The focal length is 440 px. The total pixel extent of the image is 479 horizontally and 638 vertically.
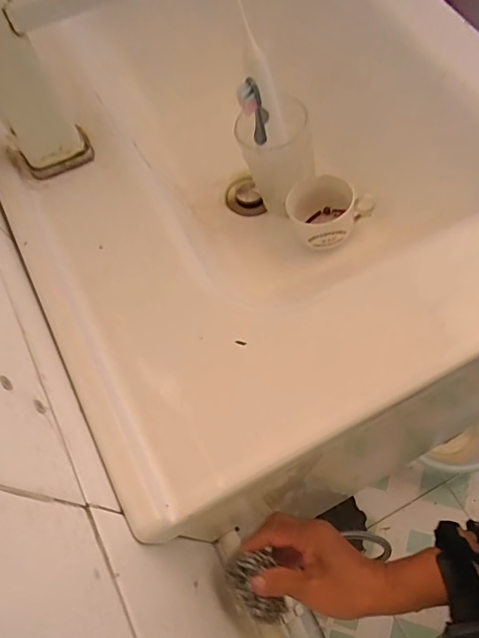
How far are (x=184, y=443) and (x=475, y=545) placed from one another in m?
0.24

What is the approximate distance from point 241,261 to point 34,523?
386mm

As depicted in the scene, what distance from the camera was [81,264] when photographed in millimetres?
395

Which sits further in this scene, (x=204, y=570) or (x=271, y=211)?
(x=271, y=211)

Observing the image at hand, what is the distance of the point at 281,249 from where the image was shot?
524 mm

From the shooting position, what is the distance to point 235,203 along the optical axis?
593 millimetres

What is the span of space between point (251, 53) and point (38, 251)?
0.28m

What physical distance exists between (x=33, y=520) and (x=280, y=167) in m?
0.41

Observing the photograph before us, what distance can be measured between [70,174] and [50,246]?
0.264 feet

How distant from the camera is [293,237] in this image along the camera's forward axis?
1.698 feet

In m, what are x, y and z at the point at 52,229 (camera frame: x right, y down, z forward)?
(-0.148, -0.065, 0.416)

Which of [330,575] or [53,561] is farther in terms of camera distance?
[330,575]

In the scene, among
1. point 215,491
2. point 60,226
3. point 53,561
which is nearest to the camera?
point 53,561

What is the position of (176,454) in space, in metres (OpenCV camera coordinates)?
(-0.040, 0.093, 0.292)

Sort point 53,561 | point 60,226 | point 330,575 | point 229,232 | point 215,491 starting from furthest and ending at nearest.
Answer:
point 229,232
point 60,226
point 330,575
point 215,491
point 53,561

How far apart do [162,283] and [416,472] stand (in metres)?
0.99

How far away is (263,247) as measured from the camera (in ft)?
1.74

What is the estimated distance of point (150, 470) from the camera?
287 millimetres

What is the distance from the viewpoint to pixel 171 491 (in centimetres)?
27.7

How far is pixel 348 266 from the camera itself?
19.79 inches

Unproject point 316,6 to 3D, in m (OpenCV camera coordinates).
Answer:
(0.107, -0.381, 0.636)

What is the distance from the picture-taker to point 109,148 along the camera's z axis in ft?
1.55

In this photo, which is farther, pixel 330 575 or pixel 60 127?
pixel 60 127
